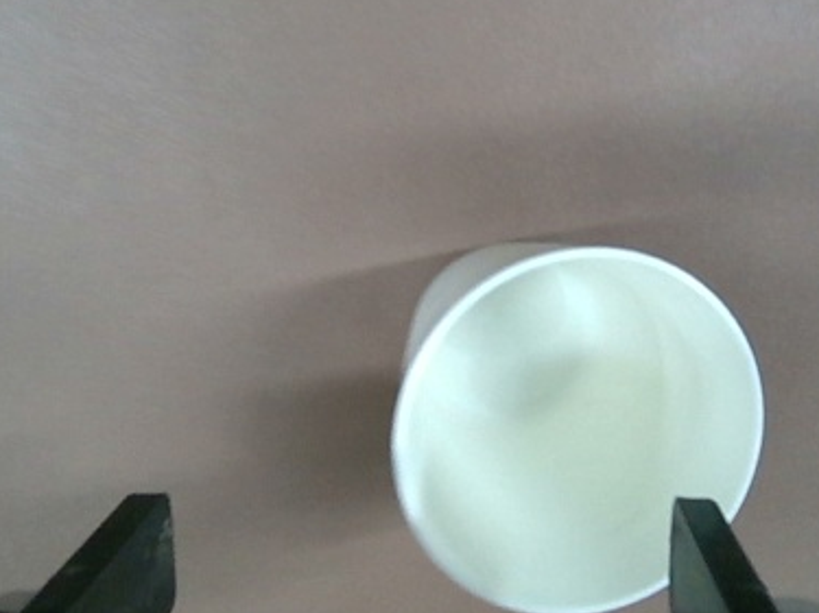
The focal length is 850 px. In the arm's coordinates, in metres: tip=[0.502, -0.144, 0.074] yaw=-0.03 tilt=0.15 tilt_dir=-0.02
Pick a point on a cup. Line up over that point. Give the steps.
Cup: at (582, 393)
Where the gripper would land: (420, 537)
Gap right in the image: about 0.052 m
Gap up in the image: about 0.008 m
Image right, in the arm's axes = (cos(yaw), sin(yaw)) = (cos(-0.03), sin(-0.03)) = (1.000, -0.030)
Image up, in the arm's axes = (-sin(yaw), cos(yaw)) = (0.030, 1.000)
Move = gap right * image right + gap up * image up = 0.052 * (1.000, -0.030) + 0.008 * (0.030, 1.000) = (0.052, 0.006) m
Goal = tip + move = (0.502, -0.144) + (0.052, 0.006) = (0.554, -0.138) m
Length of the move = sqrt(0.052^2 + 0.006^2) = 0.052 m
Lined up before the move (within 0.02 m)? 0.052 >= 0.02, so no
